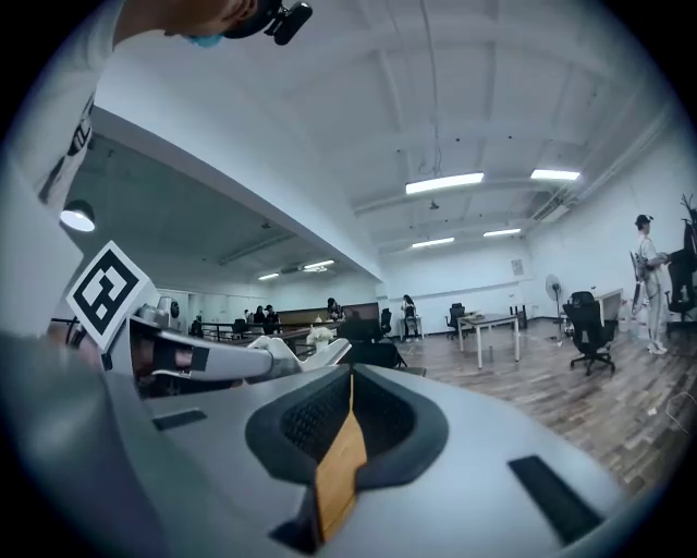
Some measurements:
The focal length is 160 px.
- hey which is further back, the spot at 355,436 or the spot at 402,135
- The spot at 402,135
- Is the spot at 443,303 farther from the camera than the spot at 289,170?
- Yep
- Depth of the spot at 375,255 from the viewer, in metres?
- Approximately 5.47 m
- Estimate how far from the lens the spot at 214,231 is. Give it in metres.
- Approximately 3.61 m
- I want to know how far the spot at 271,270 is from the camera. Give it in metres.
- Approximately 6.15 m
